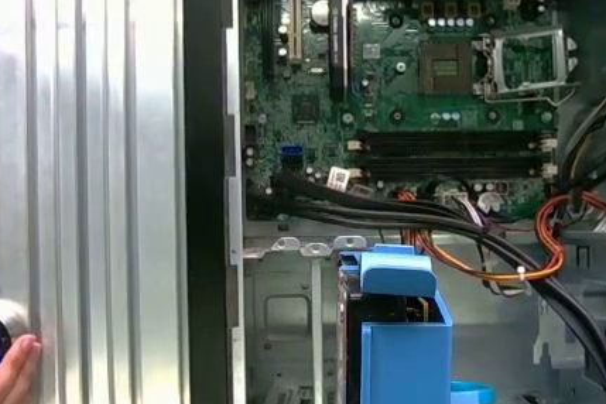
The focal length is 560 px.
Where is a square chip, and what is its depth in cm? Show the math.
Location: (448, 68)
Endpoints: (420, 68), (472, 68)
Size in the image = 472 - 420 = 52 px
Physical size ≈ 4.1 cm
Distance = focal length × physical size / size in the image = 560 × 4.1 / 52 = 44.2 cm
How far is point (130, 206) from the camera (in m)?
0.447
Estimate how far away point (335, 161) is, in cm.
43.2
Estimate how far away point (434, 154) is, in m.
0.432
